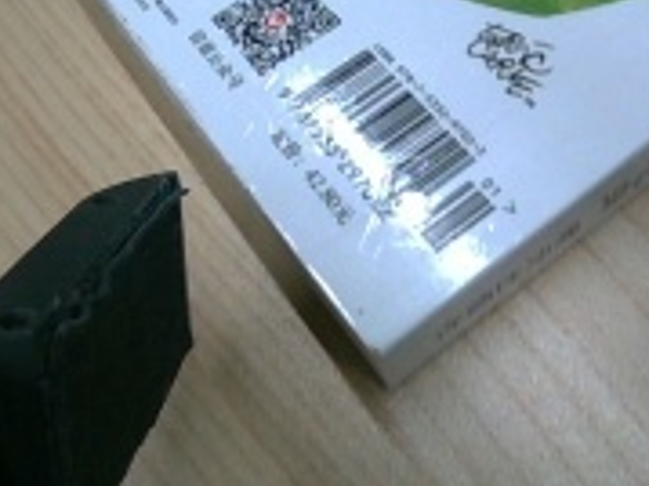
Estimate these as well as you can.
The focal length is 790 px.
distance from camera to the spot at (x=349, y=469)?
1: 1.9 inches
2: 4.1 inches
3: 8.7 inches
4: 18.6 inches
2
closer to camera: the spot at (x=175, y=212) or the spot at (x=342, y=85)?
1: the spot at (x=342, y=85)
2: the spot at (x=175, y=212)
2
From the viewpoint of this shot, is the spot at (x=139, y=223) under 1 inch away?
1: No
2: Yes
1
How far from the camera would you say the spot at (x=473, y=310) is?
1: 0.9 inches
2: 2.4 inches
3: 4.0 inches
4: 1.4 inches
3
The spot at (x=523, y=233) is how far from the camera?
1: 1.9 inches
2: 3.7 inches
2
From where this photo was taken, how far away is the spot at (x=542, y=121)?
1: 3.9 inches
2: 2.7 inches
1
